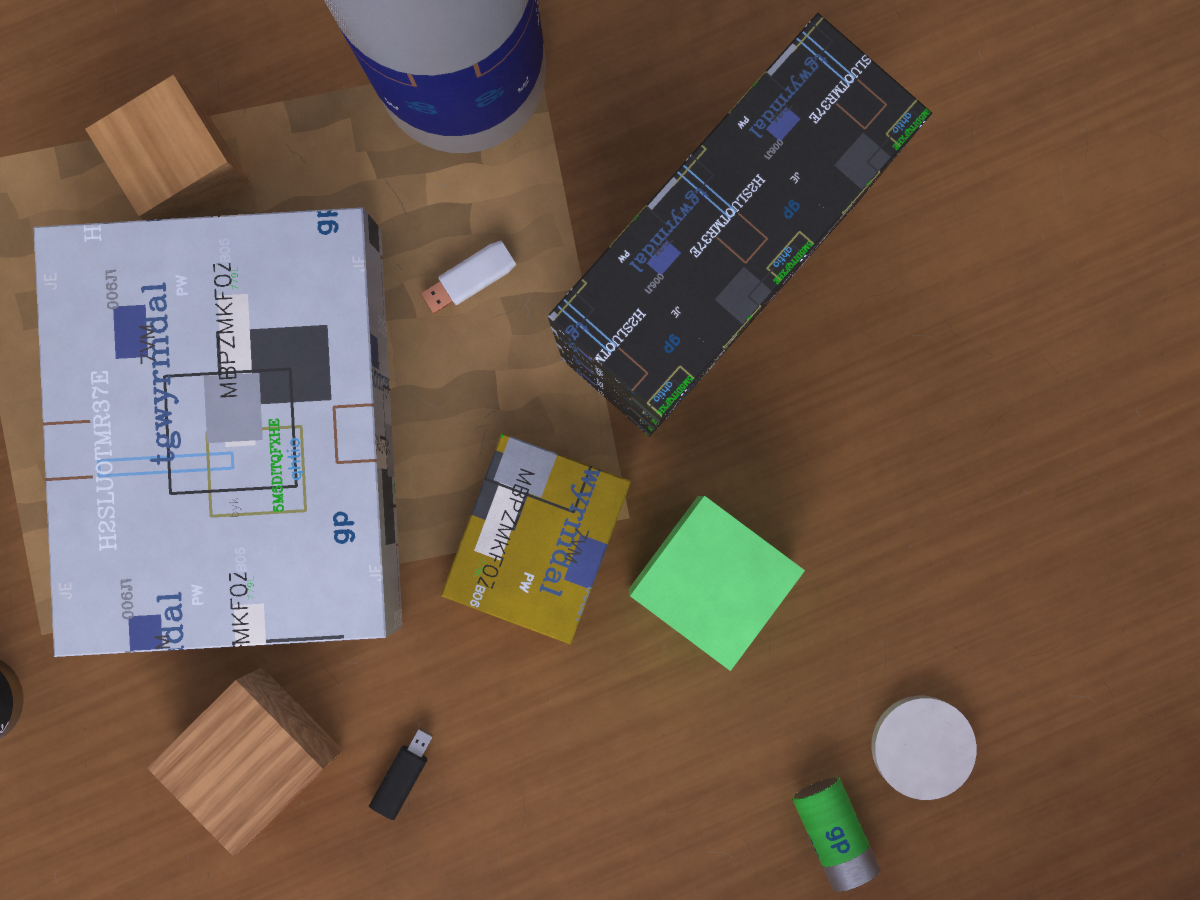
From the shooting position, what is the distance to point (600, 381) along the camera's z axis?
747 millimetres

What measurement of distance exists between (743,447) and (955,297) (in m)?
0.133

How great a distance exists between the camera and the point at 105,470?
77.7 cm

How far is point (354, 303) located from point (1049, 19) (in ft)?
1.262

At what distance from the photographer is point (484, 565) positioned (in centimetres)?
81.0

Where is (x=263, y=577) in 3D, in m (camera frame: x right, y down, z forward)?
(-0.159, 0.060, 0.775)

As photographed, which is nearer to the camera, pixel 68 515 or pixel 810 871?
pixel 68 515

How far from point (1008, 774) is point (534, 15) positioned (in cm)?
44.1

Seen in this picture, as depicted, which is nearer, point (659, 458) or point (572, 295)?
point (572, 295)

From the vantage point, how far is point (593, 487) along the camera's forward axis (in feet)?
2.661

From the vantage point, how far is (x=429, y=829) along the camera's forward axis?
83.4cm

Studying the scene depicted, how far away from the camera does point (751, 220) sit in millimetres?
641

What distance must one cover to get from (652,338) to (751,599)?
0.187m

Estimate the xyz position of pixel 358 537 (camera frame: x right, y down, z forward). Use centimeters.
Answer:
(-11.4, 4.1, 77.5)

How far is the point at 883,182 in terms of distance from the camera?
2.766 ft

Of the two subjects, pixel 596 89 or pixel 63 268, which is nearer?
pixel 63 268

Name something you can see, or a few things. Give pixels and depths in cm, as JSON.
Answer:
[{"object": "cube", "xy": [715, 581], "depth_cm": 77.8}, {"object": "plug", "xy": [401, 776], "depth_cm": 82.2}]

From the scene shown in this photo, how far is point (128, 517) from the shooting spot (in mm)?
776
